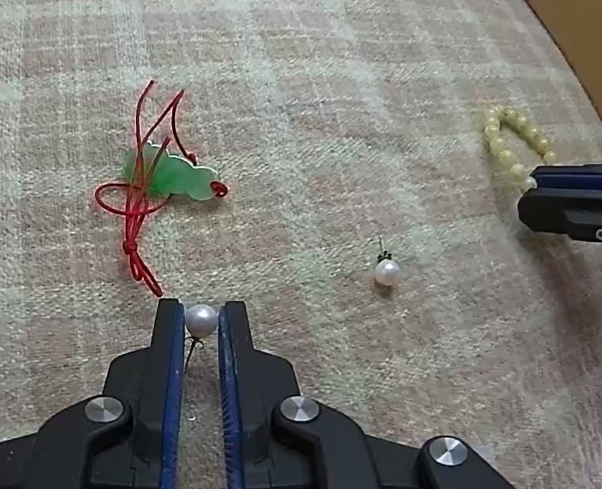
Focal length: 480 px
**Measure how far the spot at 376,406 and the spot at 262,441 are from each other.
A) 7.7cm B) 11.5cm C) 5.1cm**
A

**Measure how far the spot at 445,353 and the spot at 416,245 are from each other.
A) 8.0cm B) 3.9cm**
B

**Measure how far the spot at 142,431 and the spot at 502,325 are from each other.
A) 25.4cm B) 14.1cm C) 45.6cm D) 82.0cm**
B

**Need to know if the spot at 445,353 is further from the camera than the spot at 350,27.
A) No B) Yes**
A

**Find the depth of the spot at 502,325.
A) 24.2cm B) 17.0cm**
B

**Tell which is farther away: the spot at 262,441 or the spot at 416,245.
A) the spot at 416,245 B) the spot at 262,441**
A

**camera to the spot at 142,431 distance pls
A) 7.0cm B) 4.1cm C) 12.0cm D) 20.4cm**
A

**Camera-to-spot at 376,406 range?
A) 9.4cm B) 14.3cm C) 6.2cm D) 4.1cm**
B

